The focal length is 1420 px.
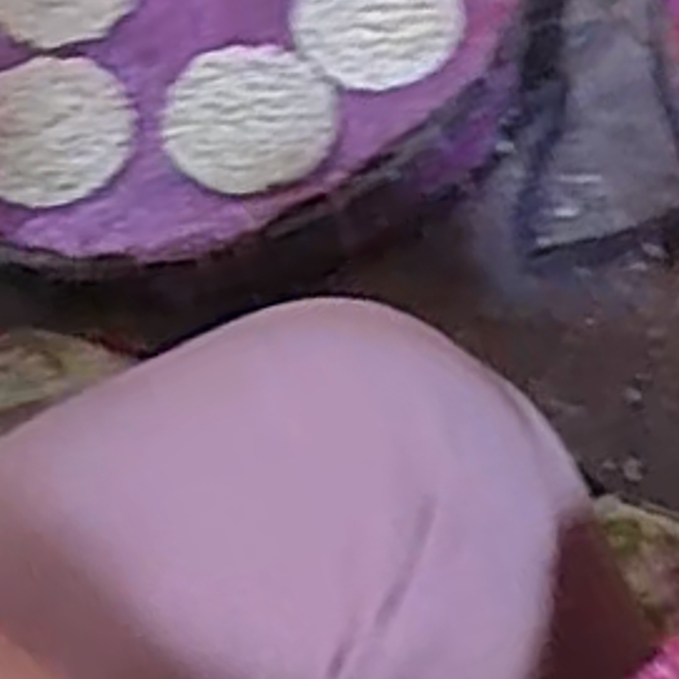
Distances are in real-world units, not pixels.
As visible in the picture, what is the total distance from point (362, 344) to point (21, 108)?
0.267 metres

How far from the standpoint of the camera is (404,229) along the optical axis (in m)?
0.656

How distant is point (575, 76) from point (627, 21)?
0.046 metres

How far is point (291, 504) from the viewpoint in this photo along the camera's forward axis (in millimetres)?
449

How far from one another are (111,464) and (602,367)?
0.281 m

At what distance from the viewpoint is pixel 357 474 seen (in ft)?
1.472

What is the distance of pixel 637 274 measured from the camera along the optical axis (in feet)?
2.209

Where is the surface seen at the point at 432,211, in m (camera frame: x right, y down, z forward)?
(0.043, -0.059, 0.660)

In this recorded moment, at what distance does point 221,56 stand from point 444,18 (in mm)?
106

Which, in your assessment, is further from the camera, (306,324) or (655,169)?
(655,169)

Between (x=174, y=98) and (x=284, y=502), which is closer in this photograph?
(x=284, y=502)

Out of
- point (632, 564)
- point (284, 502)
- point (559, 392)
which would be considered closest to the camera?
point (284, 502)

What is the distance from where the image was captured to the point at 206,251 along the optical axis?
630 mm

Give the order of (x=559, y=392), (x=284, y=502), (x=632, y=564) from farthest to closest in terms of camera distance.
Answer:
(x=559, y=392) → (x=632, y=564) → (x=284, y=502)

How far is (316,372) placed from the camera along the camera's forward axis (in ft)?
1.537

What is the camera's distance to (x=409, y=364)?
461mm

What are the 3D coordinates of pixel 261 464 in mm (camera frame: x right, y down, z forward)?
(-25, 41, 458)

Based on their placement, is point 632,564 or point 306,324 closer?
point 306,324

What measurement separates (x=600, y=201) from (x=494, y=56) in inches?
3.39

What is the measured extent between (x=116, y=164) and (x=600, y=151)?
233mm

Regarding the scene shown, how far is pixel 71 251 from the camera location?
0.637 metres

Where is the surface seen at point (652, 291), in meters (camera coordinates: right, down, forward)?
(0.149, -0.023, 0.671)

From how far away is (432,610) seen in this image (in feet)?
1.385
